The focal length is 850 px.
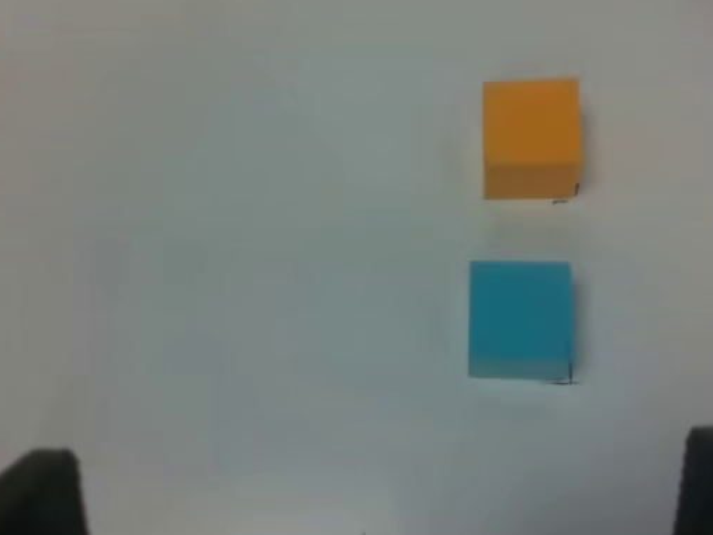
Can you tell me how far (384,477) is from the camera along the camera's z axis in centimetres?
36.7

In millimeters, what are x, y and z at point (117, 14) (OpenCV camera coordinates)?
(-130, -137, 466)

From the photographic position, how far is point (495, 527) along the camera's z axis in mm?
356

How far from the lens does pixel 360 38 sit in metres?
0.443

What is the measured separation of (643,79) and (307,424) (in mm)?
229

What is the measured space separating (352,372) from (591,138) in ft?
0.521

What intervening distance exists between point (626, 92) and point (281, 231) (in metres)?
0.179

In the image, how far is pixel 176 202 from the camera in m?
0.423

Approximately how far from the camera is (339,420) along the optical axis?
1.239ft

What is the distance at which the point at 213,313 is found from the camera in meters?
0.401

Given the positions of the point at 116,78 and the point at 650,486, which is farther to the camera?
the point at 116,78

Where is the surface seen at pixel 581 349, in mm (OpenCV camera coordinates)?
(98, 36, 376)

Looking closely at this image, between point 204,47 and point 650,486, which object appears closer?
point 650,486

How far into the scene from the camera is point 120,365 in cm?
39.8

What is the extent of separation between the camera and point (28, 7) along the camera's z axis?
1.558 feet

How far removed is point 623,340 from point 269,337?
157mm

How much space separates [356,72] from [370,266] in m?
0.106

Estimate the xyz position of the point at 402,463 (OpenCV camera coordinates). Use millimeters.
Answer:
(20, 84, 368)

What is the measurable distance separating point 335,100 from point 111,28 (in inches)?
5.23

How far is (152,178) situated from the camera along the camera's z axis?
1.407 feet
